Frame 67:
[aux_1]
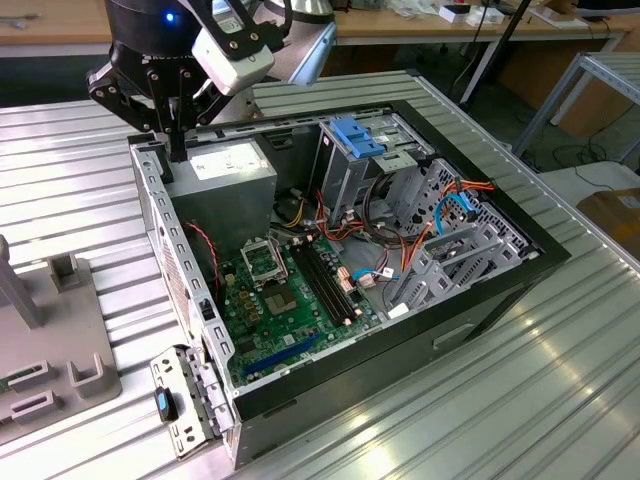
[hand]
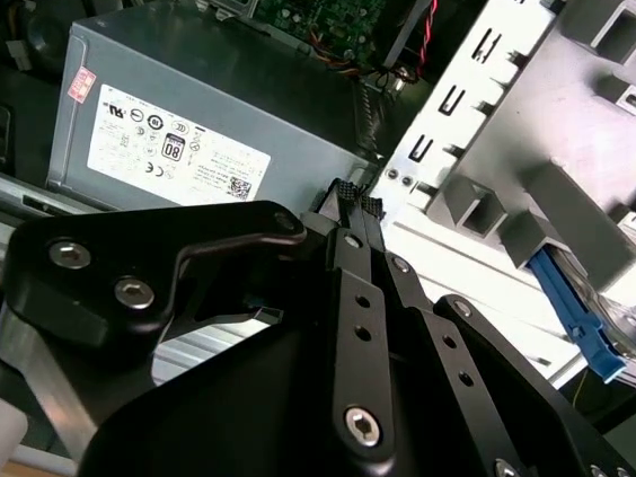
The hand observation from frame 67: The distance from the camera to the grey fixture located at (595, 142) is 0.346 m.
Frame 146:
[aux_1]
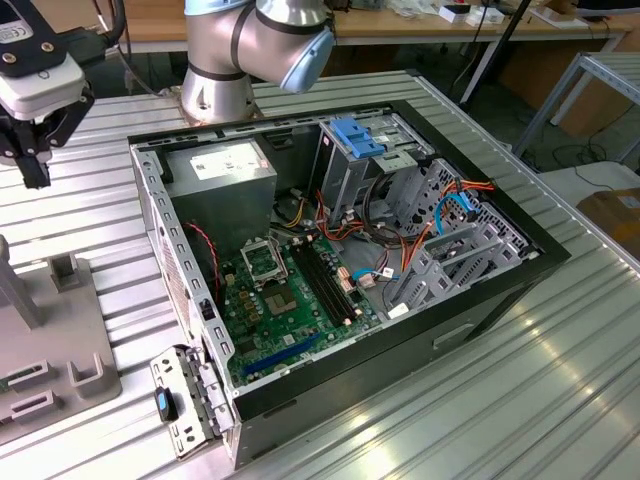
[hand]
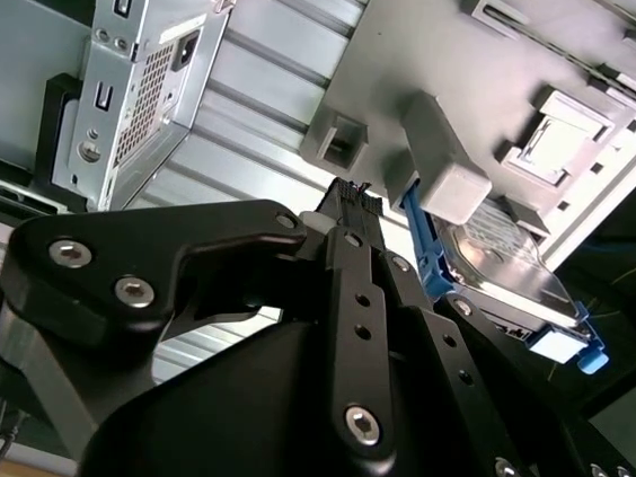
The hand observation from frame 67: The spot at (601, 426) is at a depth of 1.787 m.
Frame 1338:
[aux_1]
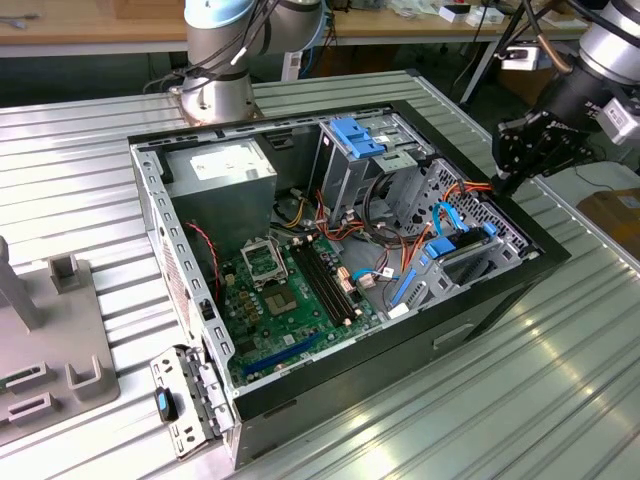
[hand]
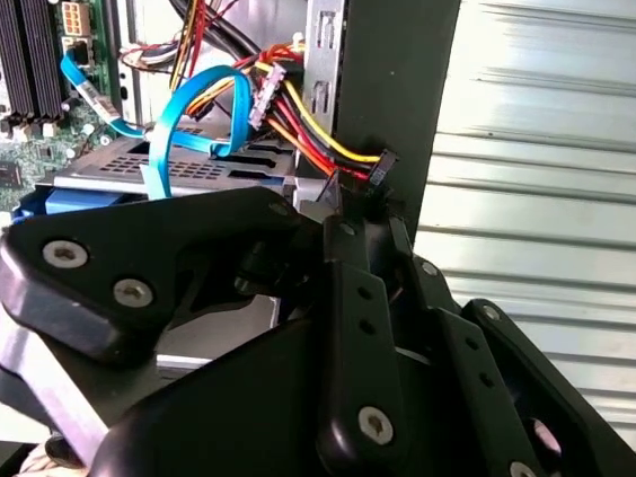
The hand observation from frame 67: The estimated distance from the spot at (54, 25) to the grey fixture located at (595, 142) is 0.414 m.
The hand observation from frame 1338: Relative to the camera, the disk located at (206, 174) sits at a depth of 0.227 m.
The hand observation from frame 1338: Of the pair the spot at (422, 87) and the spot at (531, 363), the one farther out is the spot at (422, 87).
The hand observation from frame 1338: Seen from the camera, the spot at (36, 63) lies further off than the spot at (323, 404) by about 0.235 m.
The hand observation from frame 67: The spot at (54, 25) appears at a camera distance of 0.316 m.
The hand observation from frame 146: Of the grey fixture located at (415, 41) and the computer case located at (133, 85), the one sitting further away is the grey fixture.
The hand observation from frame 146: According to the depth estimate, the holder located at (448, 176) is 0.216 m from the camera.
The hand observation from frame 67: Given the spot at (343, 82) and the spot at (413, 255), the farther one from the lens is the spot at (413, 255).
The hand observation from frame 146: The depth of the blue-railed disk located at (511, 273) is 0.267 m.
